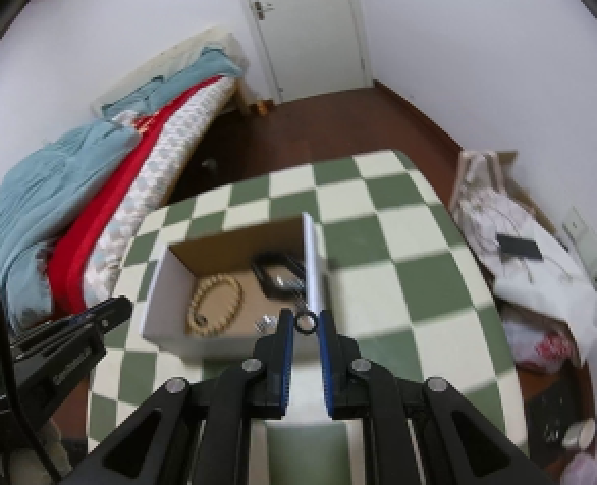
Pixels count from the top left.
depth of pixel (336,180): 39.2 cm.
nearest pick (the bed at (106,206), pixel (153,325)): Pixel (153,325).
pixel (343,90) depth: 199.8 cm.
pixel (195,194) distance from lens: 135.9 cm.
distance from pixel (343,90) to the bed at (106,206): 219.7 cm.
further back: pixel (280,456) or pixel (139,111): Pixel (139,111).
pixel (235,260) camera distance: 30.1 cm.
